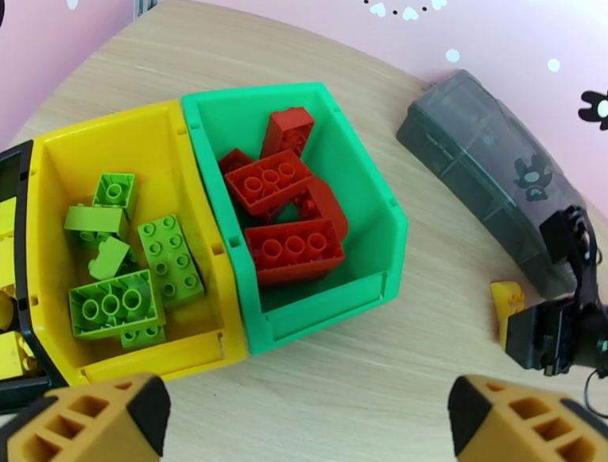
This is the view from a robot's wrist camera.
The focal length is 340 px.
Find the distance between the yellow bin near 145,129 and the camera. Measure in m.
Approximately 0.216m.
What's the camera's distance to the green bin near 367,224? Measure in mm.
Approximately 247mm.
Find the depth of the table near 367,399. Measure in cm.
Approximately 23.3cm.
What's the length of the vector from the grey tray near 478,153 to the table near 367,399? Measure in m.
Approximately 0.271m.
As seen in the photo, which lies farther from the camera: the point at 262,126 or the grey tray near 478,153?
The grey tray near 478,153.
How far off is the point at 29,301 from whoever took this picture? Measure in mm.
Approximately 128mm.
